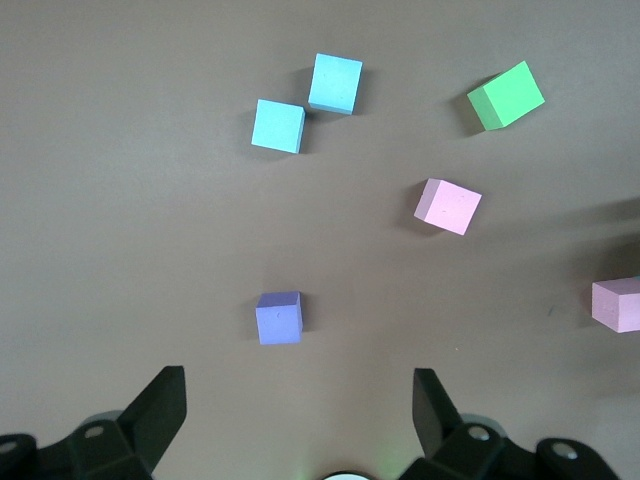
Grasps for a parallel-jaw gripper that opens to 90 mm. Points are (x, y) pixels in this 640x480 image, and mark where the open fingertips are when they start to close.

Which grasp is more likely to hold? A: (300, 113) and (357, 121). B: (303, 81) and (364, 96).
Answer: B

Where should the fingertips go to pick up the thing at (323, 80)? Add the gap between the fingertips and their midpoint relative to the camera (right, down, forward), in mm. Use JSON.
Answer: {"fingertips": [[306, 81], [363, 93]], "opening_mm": 80, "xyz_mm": [16, -214, 527]}

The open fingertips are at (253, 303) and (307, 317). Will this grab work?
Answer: Yes

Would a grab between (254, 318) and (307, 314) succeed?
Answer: Yes

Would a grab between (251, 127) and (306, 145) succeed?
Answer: Yes

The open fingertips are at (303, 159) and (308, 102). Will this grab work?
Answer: No

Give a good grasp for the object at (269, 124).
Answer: [[251, 122], [308, 133]]

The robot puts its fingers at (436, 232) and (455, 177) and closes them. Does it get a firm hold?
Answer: Yes

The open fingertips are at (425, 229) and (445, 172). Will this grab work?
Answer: Yes

